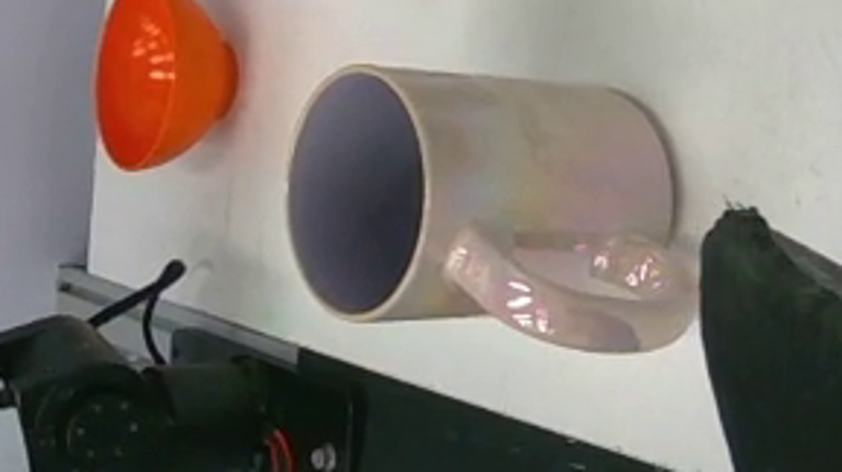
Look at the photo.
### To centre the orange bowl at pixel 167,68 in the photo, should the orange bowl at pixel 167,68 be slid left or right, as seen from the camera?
Right

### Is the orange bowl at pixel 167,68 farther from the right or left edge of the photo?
Right

